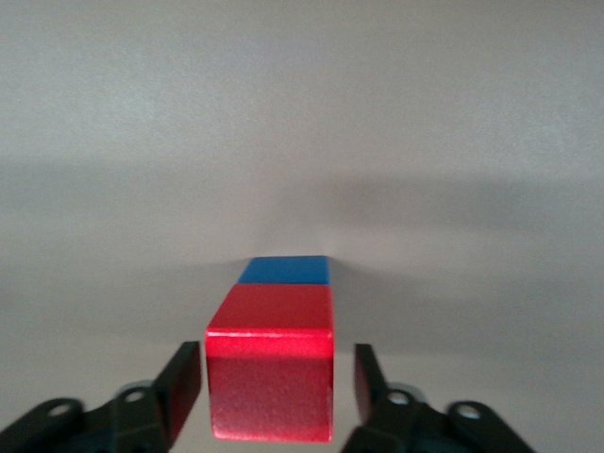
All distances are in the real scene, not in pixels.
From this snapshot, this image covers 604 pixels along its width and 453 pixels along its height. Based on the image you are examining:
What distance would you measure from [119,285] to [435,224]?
20.5 centimetres

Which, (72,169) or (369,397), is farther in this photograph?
(72,169)

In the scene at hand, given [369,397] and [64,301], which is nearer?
[369,397]

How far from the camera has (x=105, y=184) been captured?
0.737 feet

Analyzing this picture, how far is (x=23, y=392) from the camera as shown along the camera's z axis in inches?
10.06

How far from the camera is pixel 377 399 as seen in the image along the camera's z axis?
0.374 ft

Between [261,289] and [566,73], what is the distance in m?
0.204

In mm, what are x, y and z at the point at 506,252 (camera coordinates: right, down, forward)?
(124, 15, 222)

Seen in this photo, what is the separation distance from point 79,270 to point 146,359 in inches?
2.90

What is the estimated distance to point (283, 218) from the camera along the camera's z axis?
22.4 centimetres

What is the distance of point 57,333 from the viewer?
0.805 feet

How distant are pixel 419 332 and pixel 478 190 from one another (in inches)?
3.80

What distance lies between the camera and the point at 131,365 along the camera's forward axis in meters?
0.248

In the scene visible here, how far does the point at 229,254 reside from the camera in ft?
0.754

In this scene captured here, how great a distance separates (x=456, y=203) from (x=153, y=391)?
0.607ft

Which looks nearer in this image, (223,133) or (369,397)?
(369,397)

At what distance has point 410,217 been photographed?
0.723 feet

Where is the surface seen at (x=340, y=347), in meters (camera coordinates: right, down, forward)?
(0.023, 0.078, 0.239)

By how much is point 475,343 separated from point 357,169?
0.136 meters

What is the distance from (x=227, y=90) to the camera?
0.211 metres

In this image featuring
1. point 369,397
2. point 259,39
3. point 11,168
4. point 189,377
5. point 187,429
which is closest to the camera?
point 369,397

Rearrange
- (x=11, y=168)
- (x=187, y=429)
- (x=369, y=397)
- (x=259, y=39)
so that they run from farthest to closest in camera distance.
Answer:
1. (x=187, y=429)
2. (x=11, y=168)
3. (x=259, y=39)
4. (x=369, y=397)

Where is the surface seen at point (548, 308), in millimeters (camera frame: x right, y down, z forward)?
(154, 50, 227)
